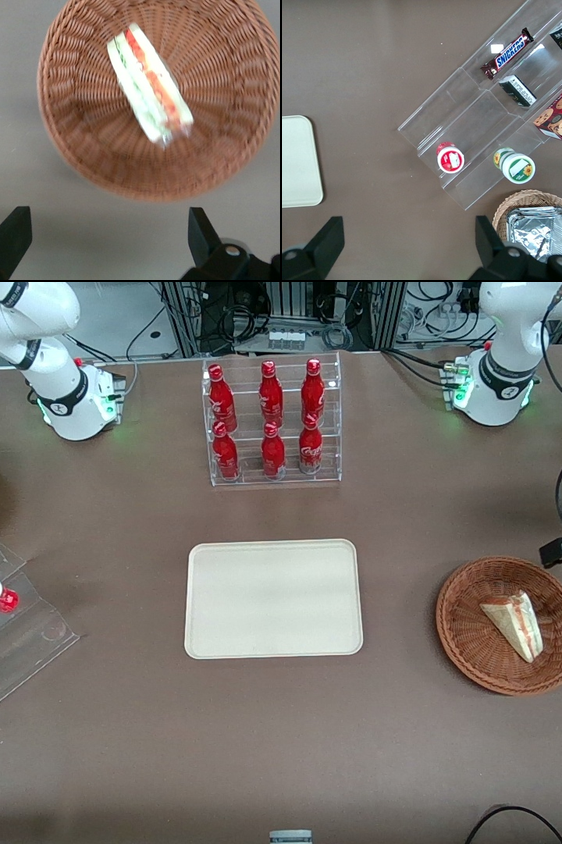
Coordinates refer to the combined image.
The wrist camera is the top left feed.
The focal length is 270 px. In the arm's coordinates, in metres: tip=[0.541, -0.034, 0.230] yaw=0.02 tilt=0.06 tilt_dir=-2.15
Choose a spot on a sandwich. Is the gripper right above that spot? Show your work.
Sandwich: pixel (150, 82)
Where the gripper would land: (127, 129)
Offset right in the image ≈ 0.028 m
Offset up in the image ≈ 0.069 m
Image right, in the arm's axes = (cos(yaw), sin(yaw)) = (cos(0.02), sin(0.02)) = (1.000, 0.020)
Image up, in the arm's axes = (-sin(yaw), cos(yaw)) = (-0.020, 1.000)
Move = offset right × image right + offset up × image up = 0.028 × (1.000, 0.020) + 0.069 × (-0.020, 1.000) = (0.027, 0.070) m
Target = tip + move = (0.541, -0.034) + (0.027, 0.070) = (0.568, 0.036) m
Distance to move = √(0.027² + 0.070²) = 0.075 m
Lined up (within 0.02 m)? 0.075 ≥ 0.02, so no
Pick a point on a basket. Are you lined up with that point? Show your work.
Basket: pixel (81, 60)
Where the gripper would land: (127, 129)
Offset right in the image ≈ -0.060 m
Offset up in the image ≈ 0.095 m
Image right, in the arm's axes = (cos(yaw), sin(yaw)) = (cos(0.02), sin(0.02)) = (1.000, 0.020)
Image up, in the arm's axes = (-sin(yaw), cos(yaw)) = (-0.020, 1.000)
Move = offset right × image right + offset up × image up = -0.060 × (1.000, 0.020) + 0.095 × (-0.020, 1.000) = (-0.062, 0.094) m
Target = tip + move = (0.541, -0.034) + (-0.062, 0.094) = (0.479, 0.060) m
Distance to move = √((-0.062)² + 0.094²) = 0.113 m
Lined up (within 0.02 m)? 0.113 ≥ 0.02, so no
